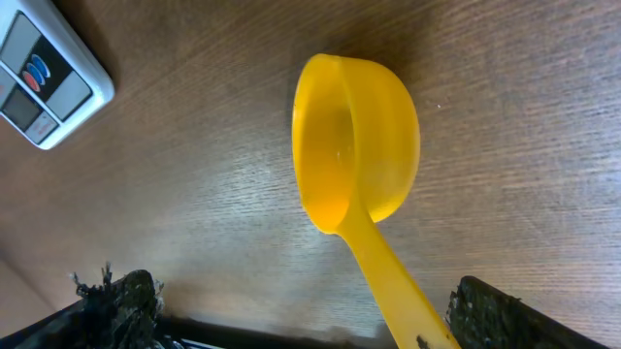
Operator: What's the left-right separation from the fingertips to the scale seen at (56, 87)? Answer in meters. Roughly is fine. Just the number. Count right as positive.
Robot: -0.17
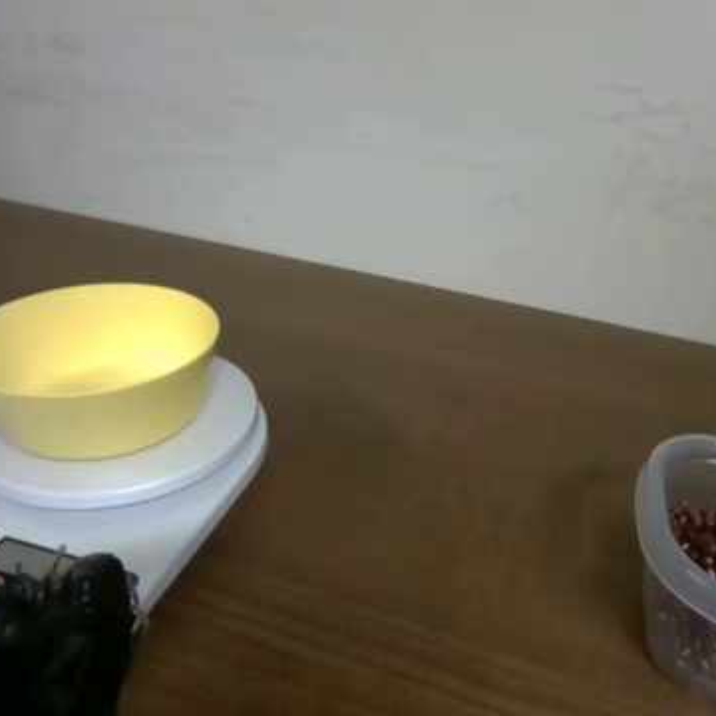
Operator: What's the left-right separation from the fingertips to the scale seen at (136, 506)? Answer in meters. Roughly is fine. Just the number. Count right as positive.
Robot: -0.15
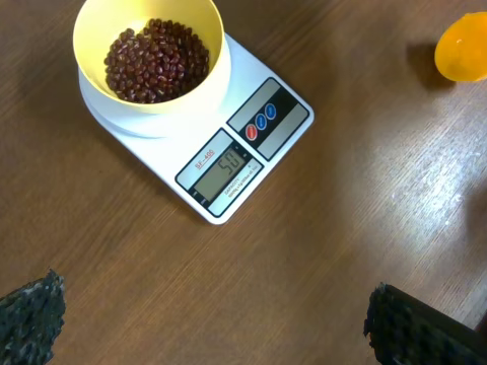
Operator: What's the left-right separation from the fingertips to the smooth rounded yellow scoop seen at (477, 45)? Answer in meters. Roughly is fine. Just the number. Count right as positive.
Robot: 0.25
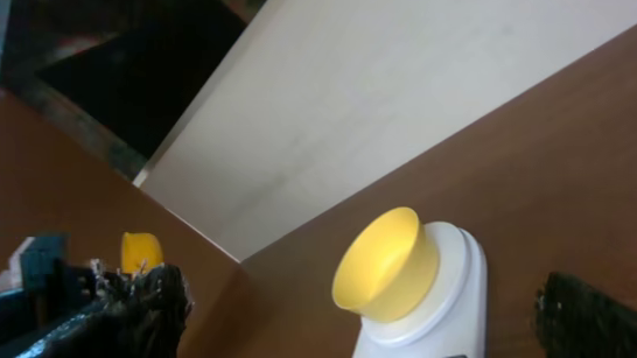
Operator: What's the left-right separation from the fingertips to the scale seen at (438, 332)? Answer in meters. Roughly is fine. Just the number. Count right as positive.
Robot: 0.06
